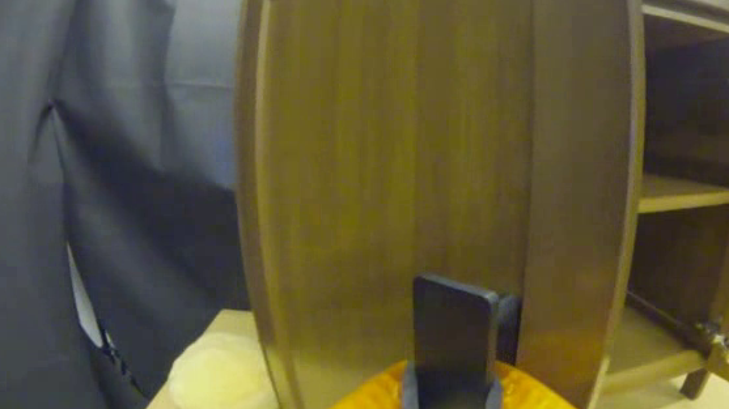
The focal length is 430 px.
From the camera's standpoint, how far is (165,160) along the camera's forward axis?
83.5 centimetres

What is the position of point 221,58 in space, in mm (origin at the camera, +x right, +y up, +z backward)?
(-334, 357, -851)

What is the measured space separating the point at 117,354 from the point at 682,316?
48.48 inches

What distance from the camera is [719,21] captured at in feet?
0.989

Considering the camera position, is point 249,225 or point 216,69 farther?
point 216,69

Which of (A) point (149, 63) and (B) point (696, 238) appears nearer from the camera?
(B) point (696, 238)

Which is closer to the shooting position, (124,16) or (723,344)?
(723,344)

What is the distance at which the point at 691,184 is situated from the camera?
0.419 meters

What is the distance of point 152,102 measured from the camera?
80.8cm

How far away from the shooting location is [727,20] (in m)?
0.298

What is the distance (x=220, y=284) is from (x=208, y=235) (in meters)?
0.135

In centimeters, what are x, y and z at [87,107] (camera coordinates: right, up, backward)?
(-63.6, 21.3, -76.7)

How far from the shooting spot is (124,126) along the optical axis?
2.618 feet

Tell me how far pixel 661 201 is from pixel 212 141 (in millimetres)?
825

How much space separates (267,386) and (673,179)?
66.9 cm

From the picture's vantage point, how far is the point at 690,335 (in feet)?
1.568

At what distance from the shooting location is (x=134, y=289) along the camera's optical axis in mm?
877

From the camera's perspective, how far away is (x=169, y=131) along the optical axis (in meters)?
0.827

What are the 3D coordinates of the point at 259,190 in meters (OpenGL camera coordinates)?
(-0.085, 0.012, -0.333)

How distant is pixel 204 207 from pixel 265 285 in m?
0.587

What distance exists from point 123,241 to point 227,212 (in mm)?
272

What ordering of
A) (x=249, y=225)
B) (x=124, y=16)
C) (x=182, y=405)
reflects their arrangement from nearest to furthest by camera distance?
1. (x=249, y=225)
2. (x=182, y=405)
3. (x=124, y=16)

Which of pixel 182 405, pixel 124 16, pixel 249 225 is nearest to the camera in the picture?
pixel 249 225
